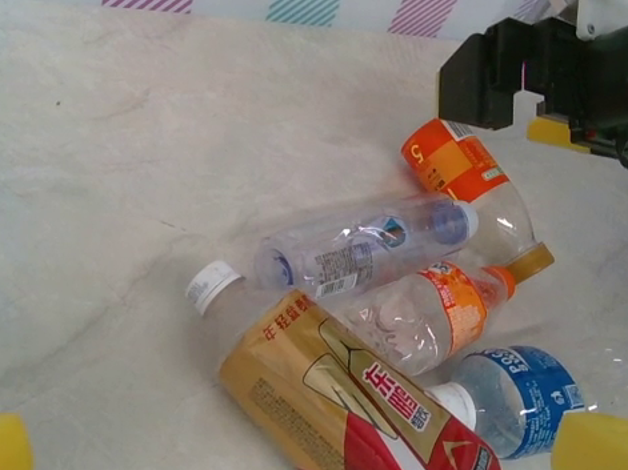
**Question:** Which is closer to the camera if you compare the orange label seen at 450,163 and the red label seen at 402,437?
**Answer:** the red label

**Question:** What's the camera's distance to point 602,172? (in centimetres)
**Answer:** 63.5 cm

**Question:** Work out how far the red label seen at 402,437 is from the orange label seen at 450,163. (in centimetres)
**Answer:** 26.7 cm

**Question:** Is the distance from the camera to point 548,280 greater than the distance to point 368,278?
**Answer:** yep

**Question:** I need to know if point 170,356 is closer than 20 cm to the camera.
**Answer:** nope

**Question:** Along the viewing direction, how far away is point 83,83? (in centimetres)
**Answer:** 39.8 cm

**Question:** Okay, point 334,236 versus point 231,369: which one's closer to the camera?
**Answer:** point 231,369

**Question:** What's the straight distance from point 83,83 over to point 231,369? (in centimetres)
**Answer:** 26.9 cm

